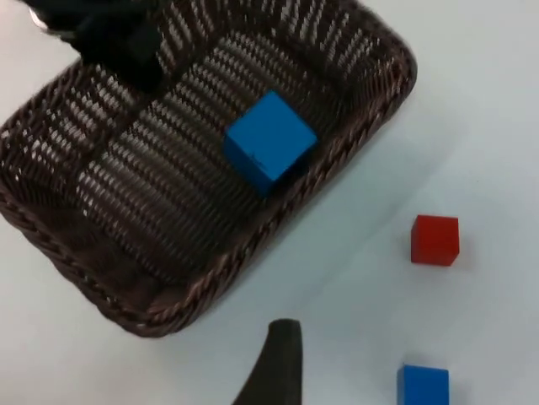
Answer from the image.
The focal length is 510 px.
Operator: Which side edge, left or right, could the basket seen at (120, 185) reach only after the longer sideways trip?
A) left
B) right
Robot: B
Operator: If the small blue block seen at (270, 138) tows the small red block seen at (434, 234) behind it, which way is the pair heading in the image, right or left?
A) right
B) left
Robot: B
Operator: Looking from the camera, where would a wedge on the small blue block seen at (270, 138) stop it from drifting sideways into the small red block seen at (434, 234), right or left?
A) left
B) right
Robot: B
